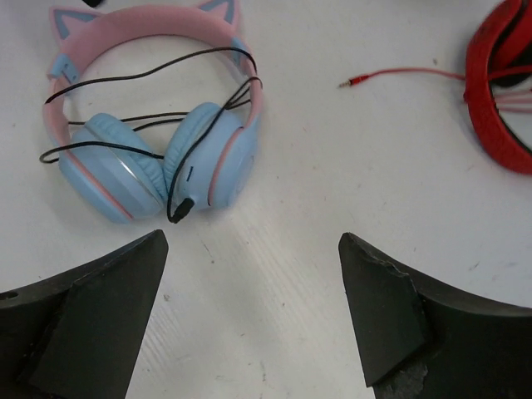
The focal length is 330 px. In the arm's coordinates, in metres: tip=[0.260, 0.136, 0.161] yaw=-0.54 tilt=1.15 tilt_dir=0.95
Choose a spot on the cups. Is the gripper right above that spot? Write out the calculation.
Cups: pixel (116, 170)
Going straight down, the gripper lands at: (230, 263)
Error right in the picture ≈ -0.085 m
Error up in the picture ≈ 0.056 m
Picture right, in the arm's axes = (cos(yaw), sin(yaw)) = (cos(-0.54), sin(-0.54)) = (0.858, -0.514)
Picture up, in the arm's axes = (-sin(yaw), cos(yaw)) = (0.514, 0.858)
Move = error right × picture right + error up × picture up = -0.085 × (0.858, -0.514) + 0.056 × (0.514, 0.858) = (-0.044, 0.092) m
Target = tip + move = (0.260, 0.136) + (-0.044, 0.092) = (0.216, 0.228) m
Length of the move = √((-0.044)² + 0.092²) = 0.102 m
Lined up (within 0.02 m)? 0.102 ≥ 0.02, so no
